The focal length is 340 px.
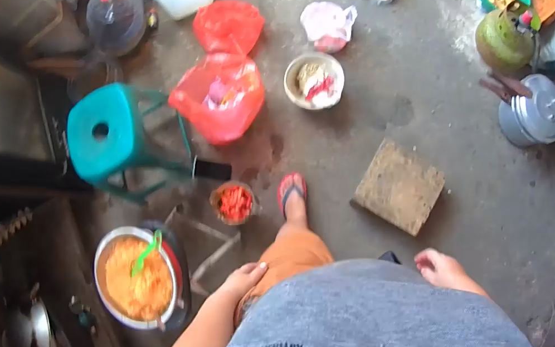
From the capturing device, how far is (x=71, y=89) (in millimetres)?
1322

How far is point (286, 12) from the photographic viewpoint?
1.386m

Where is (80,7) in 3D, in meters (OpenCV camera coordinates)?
(-1.005, -0.823, 1.374)

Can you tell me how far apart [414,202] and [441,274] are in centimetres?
66.5

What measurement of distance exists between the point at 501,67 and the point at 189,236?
4.600 feet

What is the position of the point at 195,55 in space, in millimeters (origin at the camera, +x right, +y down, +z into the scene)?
(-367, -524, 1436)

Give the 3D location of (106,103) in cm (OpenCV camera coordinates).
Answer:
(-51.8, -20.7, 93.1)

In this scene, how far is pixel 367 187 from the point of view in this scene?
3.754 ft

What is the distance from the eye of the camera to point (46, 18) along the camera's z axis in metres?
1.144

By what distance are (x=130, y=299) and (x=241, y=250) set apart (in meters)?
0.558

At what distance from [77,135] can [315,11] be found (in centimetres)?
101.2

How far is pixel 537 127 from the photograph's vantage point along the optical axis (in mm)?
1034

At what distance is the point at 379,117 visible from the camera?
1.294m

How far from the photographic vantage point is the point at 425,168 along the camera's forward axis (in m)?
1.135

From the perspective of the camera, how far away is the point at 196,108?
3.378 feet

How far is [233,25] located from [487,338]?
134.8 centimetres

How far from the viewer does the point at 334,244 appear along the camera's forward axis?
128.1cm

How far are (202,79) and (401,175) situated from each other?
30.25 inches
